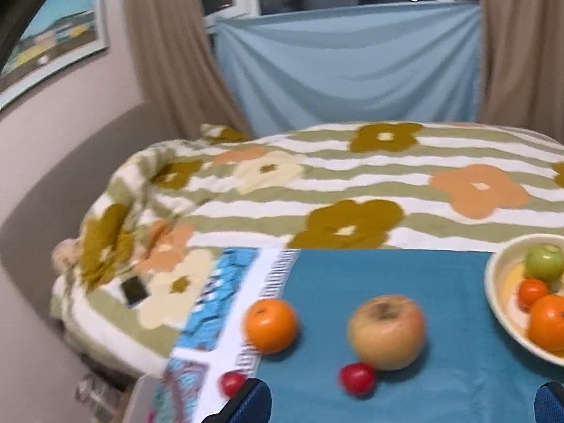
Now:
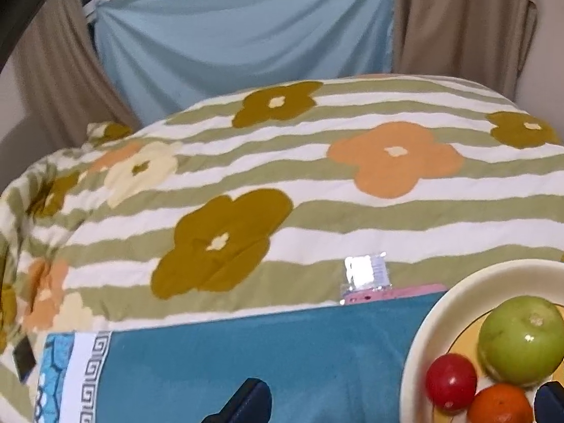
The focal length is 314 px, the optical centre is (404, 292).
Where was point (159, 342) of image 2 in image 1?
[341, 255]
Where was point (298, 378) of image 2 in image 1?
[431, 275]
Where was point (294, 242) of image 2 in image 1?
[406, 238]
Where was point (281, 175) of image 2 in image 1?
[394, 193]
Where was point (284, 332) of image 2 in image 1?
[423, 257]
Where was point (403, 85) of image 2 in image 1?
[487, 134]
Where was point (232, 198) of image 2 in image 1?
[357, 202]
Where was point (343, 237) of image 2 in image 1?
[440, 239]
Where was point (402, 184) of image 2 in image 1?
[484, 210]
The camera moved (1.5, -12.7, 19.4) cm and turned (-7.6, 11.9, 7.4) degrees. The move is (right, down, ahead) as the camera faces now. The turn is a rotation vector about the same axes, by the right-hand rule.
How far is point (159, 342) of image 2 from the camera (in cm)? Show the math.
Same point in image 1: (341, 255)
Lens distortion: too large to triangulate
Estimated depth ≈ 19.1 cm
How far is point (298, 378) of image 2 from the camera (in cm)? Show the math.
Same point in image 1: (431, 275)
Lens distortion: too large to triangulate
Estimated depth ≈ 18.9 cm
